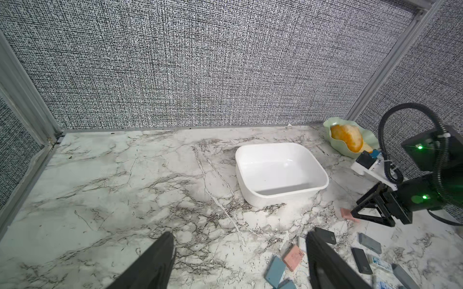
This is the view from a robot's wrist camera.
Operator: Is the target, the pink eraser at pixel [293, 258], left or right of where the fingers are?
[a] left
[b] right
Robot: b
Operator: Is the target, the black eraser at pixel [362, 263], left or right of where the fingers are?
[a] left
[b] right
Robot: b
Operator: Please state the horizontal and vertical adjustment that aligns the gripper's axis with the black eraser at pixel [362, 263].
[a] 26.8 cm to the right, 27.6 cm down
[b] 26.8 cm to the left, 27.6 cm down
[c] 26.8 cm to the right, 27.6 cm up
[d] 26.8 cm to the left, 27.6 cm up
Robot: a
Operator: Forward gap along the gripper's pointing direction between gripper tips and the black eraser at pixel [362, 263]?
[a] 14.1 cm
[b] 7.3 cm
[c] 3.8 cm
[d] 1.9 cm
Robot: a
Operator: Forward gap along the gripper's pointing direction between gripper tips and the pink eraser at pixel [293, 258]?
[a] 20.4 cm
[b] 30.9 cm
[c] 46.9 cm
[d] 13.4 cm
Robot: d
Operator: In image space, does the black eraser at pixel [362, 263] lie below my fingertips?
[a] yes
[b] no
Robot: a
